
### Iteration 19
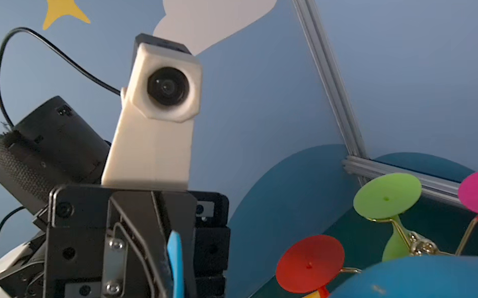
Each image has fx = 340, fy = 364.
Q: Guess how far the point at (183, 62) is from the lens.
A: The point at (183, 62) sits about 17.4 cm away.

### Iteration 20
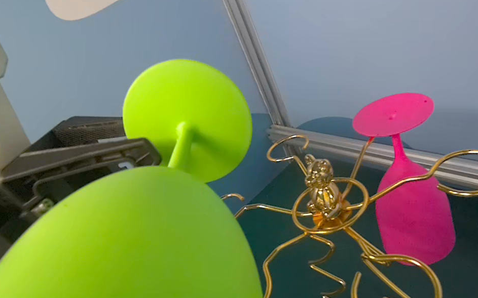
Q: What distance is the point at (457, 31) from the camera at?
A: It's 48.7 cm away.

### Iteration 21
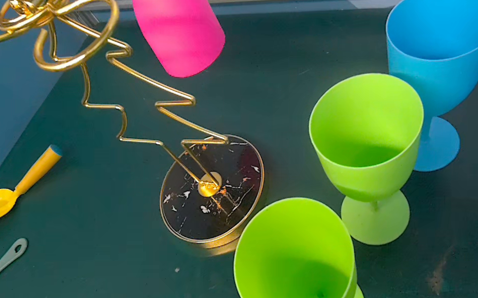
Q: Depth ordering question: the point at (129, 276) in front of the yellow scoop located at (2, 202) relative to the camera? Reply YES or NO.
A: YES.
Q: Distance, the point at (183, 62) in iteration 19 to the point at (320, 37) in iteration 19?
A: 72.7 cm or so.
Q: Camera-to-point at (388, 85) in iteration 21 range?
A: The point at (388, 85) in iteration 21 sits about 27.3 cm away.
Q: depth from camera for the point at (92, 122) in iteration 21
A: Close to 68.4 cm.
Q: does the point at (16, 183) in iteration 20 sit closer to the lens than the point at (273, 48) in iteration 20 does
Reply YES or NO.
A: YES.
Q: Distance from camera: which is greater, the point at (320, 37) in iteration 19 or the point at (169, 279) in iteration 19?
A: the point at (320, 37) in iteration 19
